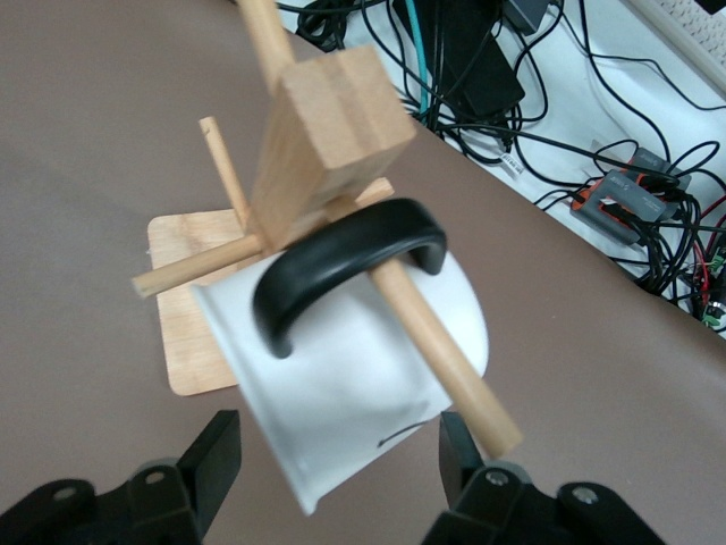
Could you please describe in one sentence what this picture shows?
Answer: A white cup-like object with a black curved handle hangs on a wooden peg stand on a brownish surface, with black gripper jaws at the bottom edge and a tangle of cables at the upper right.
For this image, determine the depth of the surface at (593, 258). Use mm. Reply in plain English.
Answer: I'd say 558 mm.
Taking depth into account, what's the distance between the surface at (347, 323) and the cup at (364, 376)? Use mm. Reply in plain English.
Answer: approx 18 mm
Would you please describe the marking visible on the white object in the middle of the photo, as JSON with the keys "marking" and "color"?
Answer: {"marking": "thin curved line", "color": "dark"}
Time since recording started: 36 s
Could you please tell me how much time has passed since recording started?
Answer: 36 seconds
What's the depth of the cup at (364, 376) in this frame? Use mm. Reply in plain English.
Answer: It's 138 mm away.
